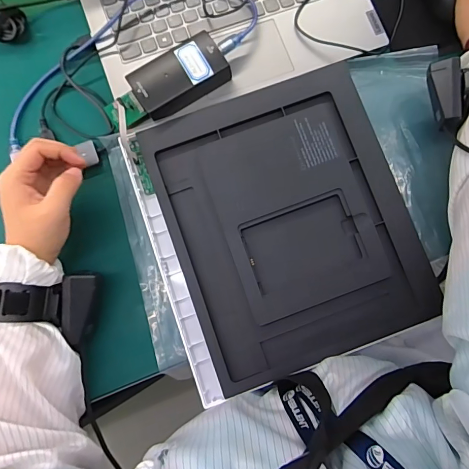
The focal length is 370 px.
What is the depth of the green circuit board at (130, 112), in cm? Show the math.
Edges: (111, 123), (140, 103)
Real span ≈ 3.8 cm
Span in pixels = √((140 - 111)² + (123 - 103)²) = 35 px
Depth = focal length · real span / span in pixels = 370 · 3.8 / 35 = 40.2 cm
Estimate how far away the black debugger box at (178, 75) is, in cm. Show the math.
Edges: (136, 102), (221, 52)
Real span ≈ 10.8 cm
Span in pixels = √((221 - 136)² + (102 - 52)²) = 99 px
Depth = focal length · real span / span in pixels = 370 · 10.8 / 99 = 40.4 cm
